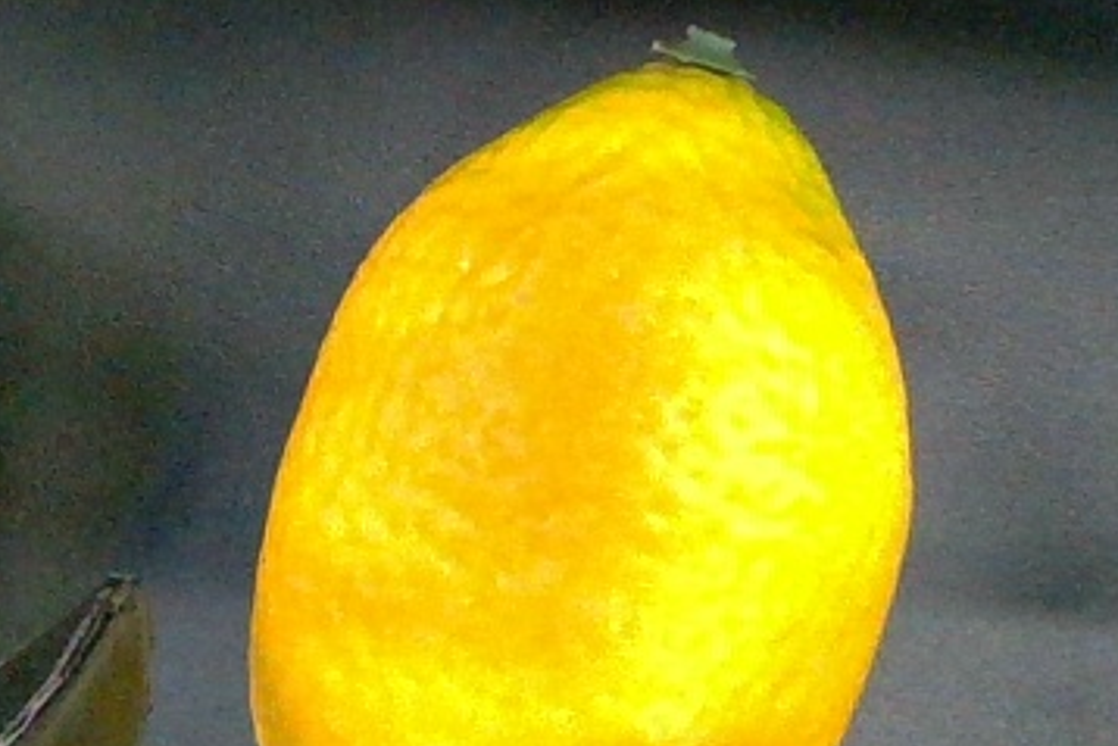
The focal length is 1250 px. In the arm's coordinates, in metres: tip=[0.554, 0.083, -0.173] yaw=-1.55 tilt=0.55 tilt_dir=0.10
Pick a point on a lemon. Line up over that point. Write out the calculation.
Lemon: at (582, 525)
Where the gripper would land: (641, 627)
Offset right in the image ~ -0.005 m
Offset up in the image ~ 0.009 m
Image right, in the arm's axes = (cos(yaw), sin(yaw)) = (cos(-1.55), sin(-1.55)) = (0.021, -1.000)
Image up, in the arm's axes = (-sin(yaw), cos(yaw)) = (1.000, 0.021)
Move = offset right * image right + offset up * image up = -0.005 * (0.021, -1.000) + 0.009 * (1.000, 0.021) = (0.009, 0.005) m
Goal = tip + move = (0.554, 0.083) + (0.009, 0.005) = (0.563, 0.088) m
Distance to move = sqrt(0.009**2 + 0.005**2) = 0.010 m
Lined up to begin with (within 0.02 m)? 0.010 < 0.02, so yes
